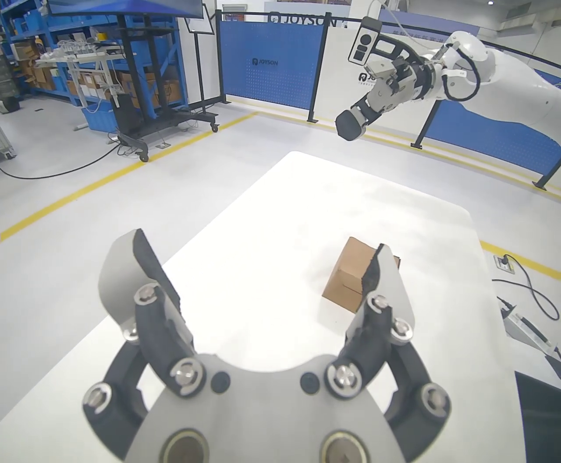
Depth check: is the spot at pixel <166, 145> in front of the spot at pixel <269, 115> from the camera's point of view? Format: JSON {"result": true}
Which is closer to the camera if you compare the spot at pixel <406, 106> and the spot at pixel <249, 111>? Format: JSON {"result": "spot at pixel <406, 106>"}
closest to cam between the spot at pixel <292, 199> and the spot at pixel <85, 62>? Format: JSON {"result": "spot at pixel <292, 199>"}
How far is the spot at pixel <415, 179> from where the picture was taken in m? Format: JSON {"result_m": 1.99}
